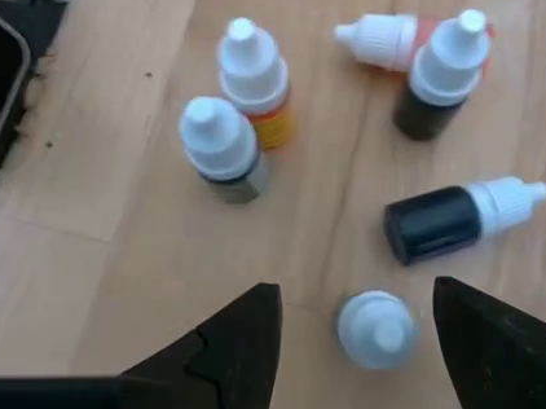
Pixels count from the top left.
Prompt: If a scanner bar swept this photo starting at its right side, which would it pass over sooner, the tiny white-capped bottle at x=255, y=87 or the dropper bottle at x=444, y=74?
Response: the dropper bottle

Prompt: If the camera wanted to lean toward the white ribbed cap at x=507, y=198, which way would it lean, right or left?
Response: right

Prompt: The tiny white-capped bottle at x=255, y=87 is not as close as the white ribbed cap at x=507, y=198 to which side edge of the photo, right or left?
Response: right

Prompt: If you stood beside the camera facing the same way as the lens, which side is the dropper bottle at x=444, y=74 on, right or left?
Response: right

Prompt: Were the photo printed and hung upside down on a wall, which of the tiny white-capped bottle at x=255, y=87 or the white ribbed cap at x=507, y=198 would be seen nearer the ceiling?
Response: the white ribbed cap

